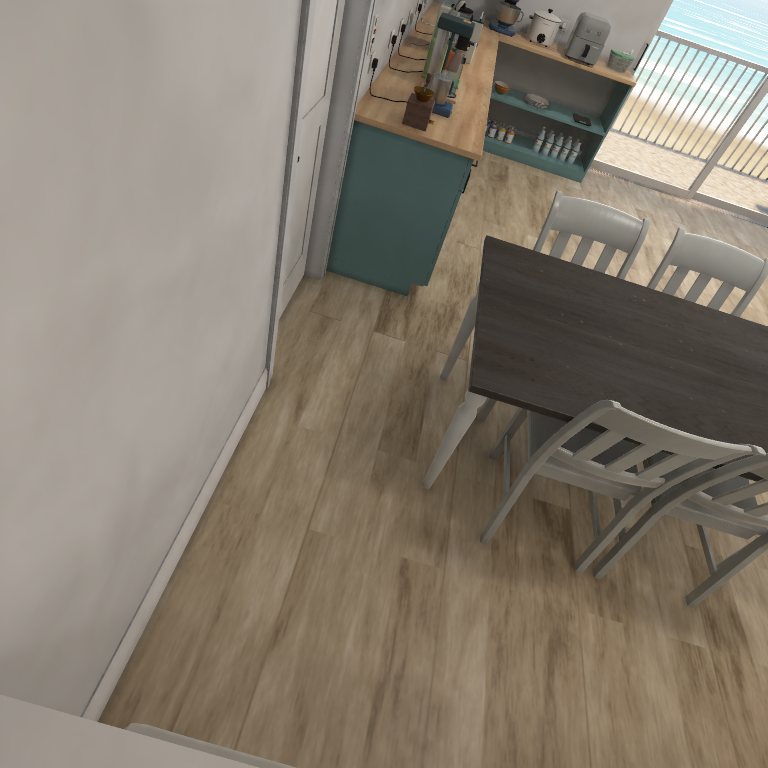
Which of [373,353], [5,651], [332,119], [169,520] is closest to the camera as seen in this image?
[5,651]

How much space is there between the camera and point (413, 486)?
7.203ft

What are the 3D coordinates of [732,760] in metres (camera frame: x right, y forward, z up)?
(1.188, 1.754, -1.283)

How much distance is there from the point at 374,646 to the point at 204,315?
1.212 meters

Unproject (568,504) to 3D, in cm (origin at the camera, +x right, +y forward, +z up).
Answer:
(83.4, 232.7, -54.5)

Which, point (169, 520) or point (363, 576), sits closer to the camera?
point (169, 520)

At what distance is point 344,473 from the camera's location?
7.079ft

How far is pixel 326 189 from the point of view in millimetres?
2609

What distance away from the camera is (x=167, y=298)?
106.6 cm

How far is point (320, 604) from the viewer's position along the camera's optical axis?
1779 millimetres

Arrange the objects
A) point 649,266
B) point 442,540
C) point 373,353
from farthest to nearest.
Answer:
point 649,266 > point 373,353 > point 442,540

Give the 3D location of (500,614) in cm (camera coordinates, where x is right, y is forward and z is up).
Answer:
(43.2, 190.7, -85.4)

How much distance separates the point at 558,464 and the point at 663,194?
4764mm

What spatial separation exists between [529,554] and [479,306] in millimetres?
1037

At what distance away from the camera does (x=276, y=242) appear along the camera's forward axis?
180.1 centimetres

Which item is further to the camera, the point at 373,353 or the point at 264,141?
the point at 373,353

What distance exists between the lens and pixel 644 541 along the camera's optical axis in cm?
228.9

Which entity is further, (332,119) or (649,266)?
(649,266)

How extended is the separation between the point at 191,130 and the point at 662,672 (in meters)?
2.277

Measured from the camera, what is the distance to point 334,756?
1.501 metres

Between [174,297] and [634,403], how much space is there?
1.435 meters

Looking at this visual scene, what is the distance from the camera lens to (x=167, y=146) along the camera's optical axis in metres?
0.880

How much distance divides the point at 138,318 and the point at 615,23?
5.274 meters
